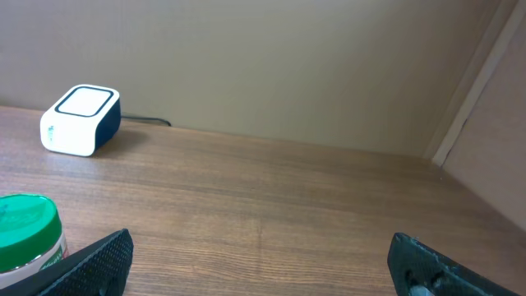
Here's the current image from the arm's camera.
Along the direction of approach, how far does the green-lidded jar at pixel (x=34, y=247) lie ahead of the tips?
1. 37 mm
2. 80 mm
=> 2.
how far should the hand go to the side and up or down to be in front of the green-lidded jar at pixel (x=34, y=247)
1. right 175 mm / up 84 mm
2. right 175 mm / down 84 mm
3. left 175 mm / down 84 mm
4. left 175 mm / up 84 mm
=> 3.
